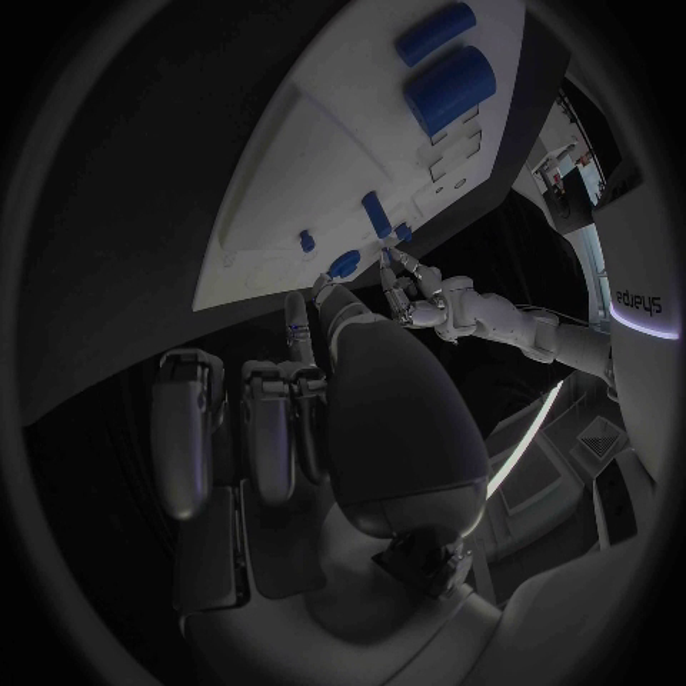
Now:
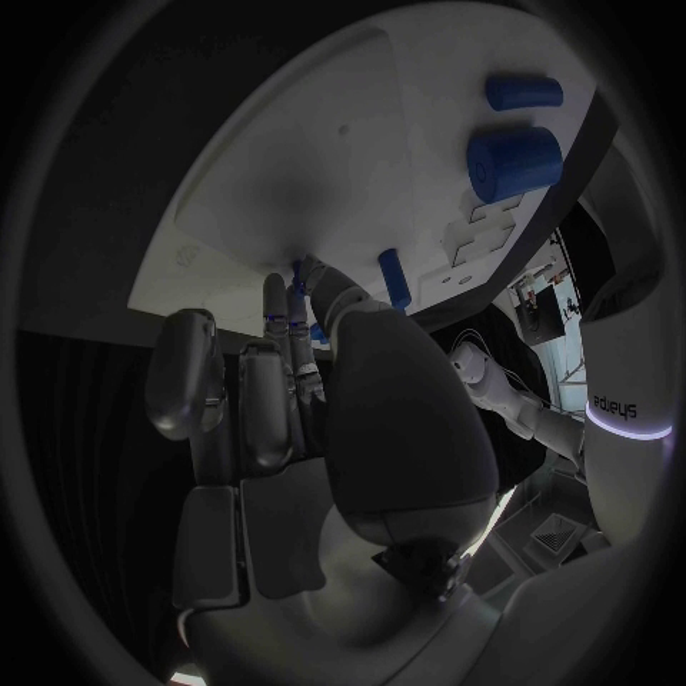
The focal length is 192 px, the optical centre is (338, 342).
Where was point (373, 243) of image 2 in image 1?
[354, 195]
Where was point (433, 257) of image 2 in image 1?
[415, 178]
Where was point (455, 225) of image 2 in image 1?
[422, 149]
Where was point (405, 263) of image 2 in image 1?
[385, 198]
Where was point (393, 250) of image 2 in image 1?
[372, 192]
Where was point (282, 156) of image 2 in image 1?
[273, 186]
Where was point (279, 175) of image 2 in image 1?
[275, 195]
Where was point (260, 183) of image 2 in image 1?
[266, 204]
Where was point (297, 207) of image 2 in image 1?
[292, 203]
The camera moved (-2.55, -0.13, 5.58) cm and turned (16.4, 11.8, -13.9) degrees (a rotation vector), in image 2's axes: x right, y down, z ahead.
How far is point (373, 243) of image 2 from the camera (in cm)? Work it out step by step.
Same point in image 1: (354, 195)
Lens distortion: too large to triangulate
Depth by eye ≈ 12.9 cm
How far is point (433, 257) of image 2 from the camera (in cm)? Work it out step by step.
Same point in image 1: (415, 178)
Lens distortion: too large to triangulate
Depth by eye ≈ 19.5 cm
